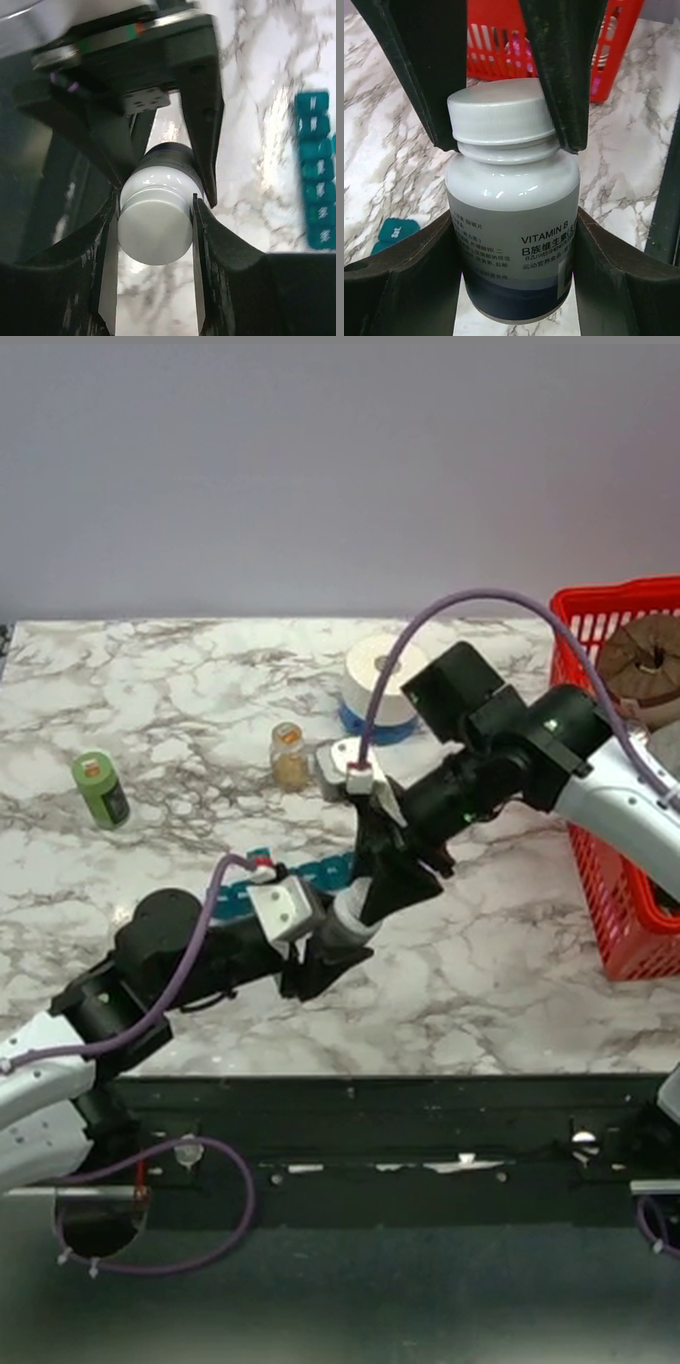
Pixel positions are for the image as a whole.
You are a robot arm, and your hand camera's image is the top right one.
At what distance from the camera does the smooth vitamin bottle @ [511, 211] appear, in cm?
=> 9.1
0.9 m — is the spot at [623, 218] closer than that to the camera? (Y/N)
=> Y
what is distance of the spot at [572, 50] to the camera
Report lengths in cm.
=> 7.1
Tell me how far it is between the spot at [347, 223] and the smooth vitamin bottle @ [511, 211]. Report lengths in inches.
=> 13.8
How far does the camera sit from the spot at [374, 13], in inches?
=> 3.0
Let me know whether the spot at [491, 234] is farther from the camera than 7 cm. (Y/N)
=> Y
